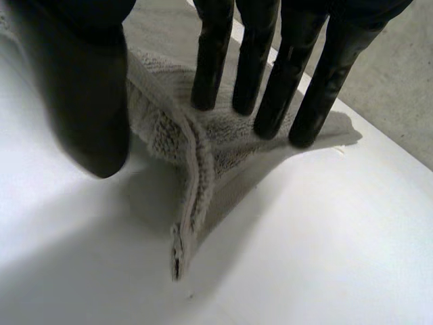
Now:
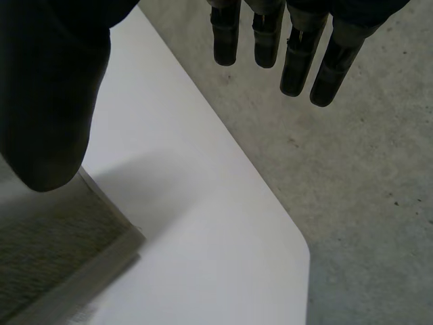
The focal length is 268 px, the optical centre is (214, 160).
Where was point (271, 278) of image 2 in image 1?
out of view
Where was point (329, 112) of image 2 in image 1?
out of view
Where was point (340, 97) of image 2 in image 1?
out of view
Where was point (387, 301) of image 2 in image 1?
out of view
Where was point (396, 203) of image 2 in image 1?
out of view
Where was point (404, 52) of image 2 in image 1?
out of view
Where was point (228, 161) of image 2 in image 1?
[375, 146]
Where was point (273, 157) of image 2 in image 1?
[428, 131]
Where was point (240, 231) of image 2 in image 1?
[430, 224]
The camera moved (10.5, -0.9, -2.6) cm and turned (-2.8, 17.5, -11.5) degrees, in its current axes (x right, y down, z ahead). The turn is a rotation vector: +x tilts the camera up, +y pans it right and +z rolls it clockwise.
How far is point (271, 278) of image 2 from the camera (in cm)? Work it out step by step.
Same point in image 1: out of view, so can't triangulate
Estimated depth ≈ 44.6 cm
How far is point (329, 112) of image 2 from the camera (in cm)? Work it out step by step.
Same point in image 1: out of view, so can't triangulate
Estimated depth ≈ 55.6 cm
